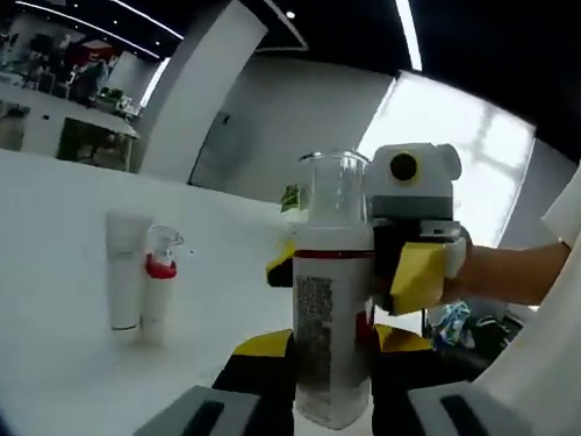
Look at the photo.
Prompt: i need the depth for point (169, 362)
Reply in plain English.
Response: I'd estimate 25.8 cm.

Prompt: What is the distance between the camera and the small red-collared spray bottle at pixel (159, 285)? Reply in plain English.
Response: Estimated at 25.1 cm.

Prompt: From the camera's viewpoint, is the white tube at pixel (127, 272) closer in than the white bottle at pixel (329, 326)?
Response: No.

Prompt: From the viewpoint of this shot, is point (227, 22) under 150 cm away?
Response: No.

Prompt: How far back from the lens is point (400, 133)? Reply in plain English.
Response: Looks like 223.2 cm.

